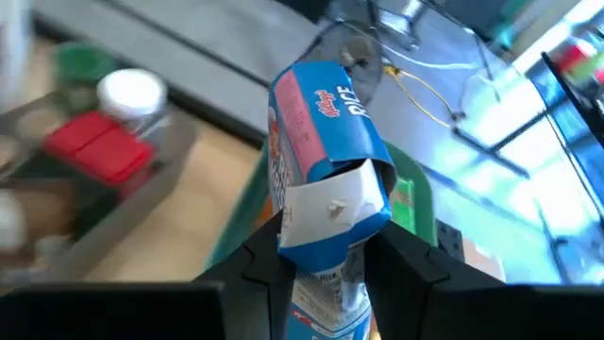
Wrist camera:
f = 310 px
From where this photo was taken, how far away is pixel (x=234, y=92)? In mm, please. I'd estimate 1731 millimeters.
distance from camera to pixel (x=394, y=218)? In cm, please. Roughly 28 centimeters from the viewpoint.
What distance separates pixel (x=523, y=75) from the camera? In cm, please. Maybe 424 centimeters.
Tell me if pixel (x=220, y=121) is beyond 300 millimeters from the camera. yes
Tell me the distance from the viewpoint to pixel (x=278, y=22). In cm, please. The camera is 238 centimeters from pixel (x=278, y=22).
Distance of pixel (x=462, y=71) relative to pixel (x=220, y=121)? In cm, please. Close to 369 centimeters.
